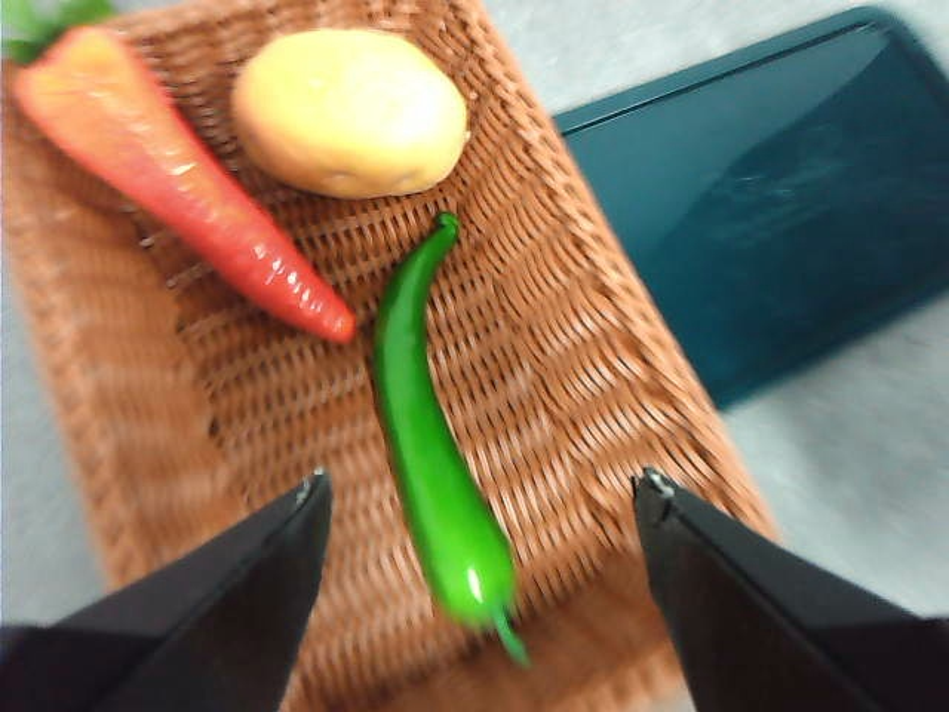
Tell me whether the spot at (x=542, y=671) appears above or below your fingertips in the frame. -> Below
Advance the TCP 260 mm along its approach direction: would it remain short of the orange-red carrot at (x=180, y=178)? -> No
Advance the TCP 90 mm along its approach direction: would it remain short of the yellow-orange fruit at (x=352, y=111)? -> Yes
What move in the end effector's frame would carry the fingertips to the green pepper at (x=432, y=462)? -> 19 mm to the left, 46 mm down, 95 mm forward
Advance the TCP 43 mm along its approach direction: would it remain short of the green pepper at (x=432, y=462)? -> Yes
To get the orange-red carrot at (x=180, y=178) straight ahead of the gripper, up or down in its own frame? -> Up
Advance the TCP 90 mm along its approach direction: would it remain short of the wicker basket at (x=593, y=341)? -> Yes
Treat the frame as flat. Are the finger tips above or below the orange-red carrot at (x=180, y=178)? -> Below
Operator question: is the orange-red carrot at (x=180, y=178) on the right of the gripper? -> No
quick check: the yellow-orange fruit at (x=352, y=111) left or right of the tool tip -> Left
